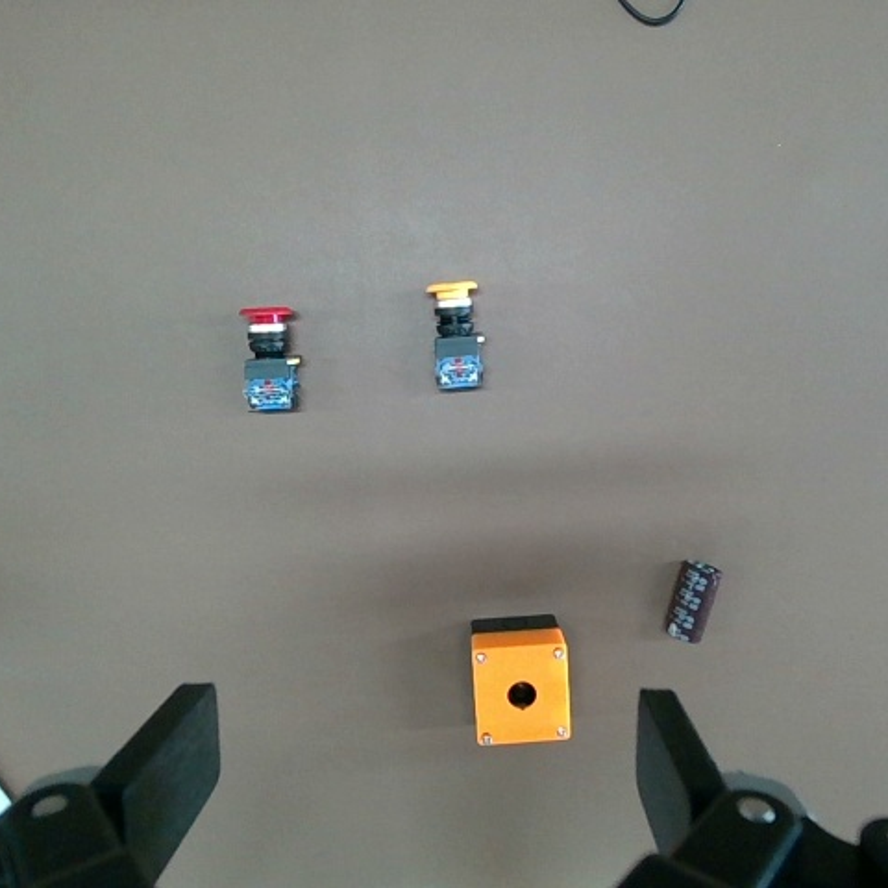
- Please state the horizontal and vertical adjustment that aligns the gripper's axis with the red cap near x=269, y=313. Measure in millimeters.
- To line the gripper up with the red cap near x=269, y=313 in its own frame, it should move 143 millimeters left and 115 millimeters up.
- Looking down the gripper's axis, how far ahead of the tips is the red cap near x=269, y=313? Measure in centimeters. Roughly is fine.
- 38 centimeters ahead.
